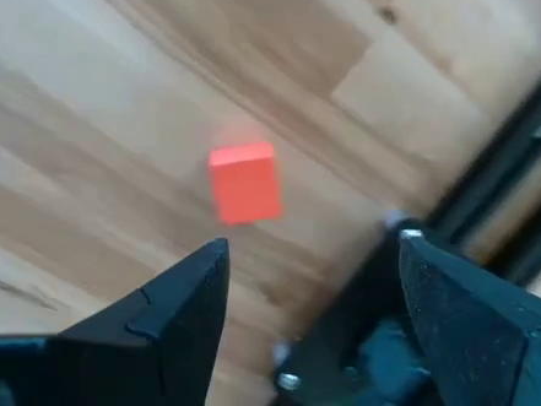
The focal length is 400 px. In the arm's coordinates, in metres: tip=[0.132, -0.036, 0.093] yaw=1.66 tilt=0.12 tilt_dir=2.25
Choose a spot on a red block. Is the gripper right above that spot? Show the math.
Red block: pixel (247, 184)
Where the gripper would land: (281, 162)
Error right in the picture ≈ -0.019 m
Error up in the picture ≈ -0.002 m
Picture right, in the arm's axes = (cos(yaw), sin(yaw)) = (cos(1.66), sin(1.66)) = (-0.089, 0.996)
Picture up, in the arm's axes = (-sin(yaw), cos(yaw)) = (-0.996, -0.089)
Move = error right · picture right + error up · picture up = -0.019 · (-0.089, 0.996) + (-0.002) · (-0.996, -0.089) = (0.004, -0.019) m
Target = tip + move = (0.132, -0.036) + (0.004, -0.019) = (0.136, -0.055) m
Distance to move = √(0.004² + (-0.019)²) = 0.019 m
Lined up (within 0.02 m)? 0.019 < 0.02, so yes
